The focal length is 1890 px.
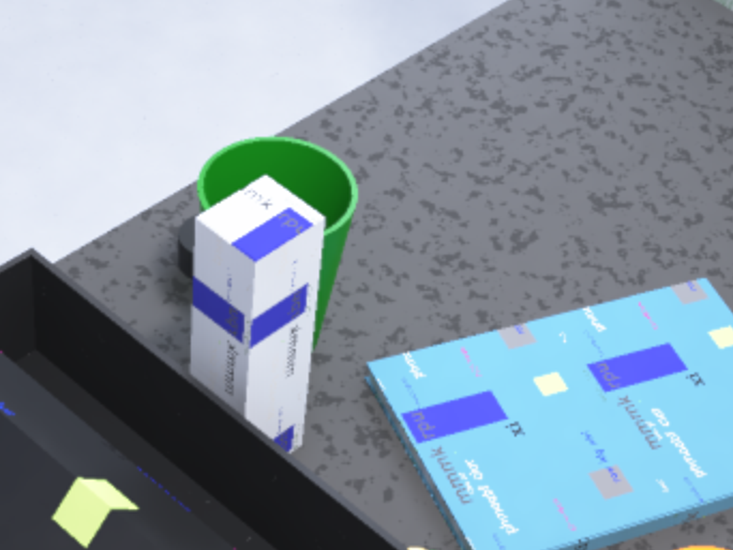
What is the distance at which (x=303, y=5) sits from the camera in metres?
2.49

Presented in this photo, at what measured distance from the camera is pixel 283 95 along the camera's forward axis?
2.35 m

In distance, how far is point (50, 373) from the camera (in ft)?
3.38

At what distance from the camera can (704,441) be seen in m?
1.02

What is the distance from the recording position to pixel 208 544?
879mm

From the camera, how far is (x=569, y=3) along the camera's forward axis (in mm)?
1329

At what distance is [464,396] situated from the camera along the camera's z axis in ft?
3.39

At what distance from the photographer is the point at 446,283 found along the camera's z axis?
1114mm
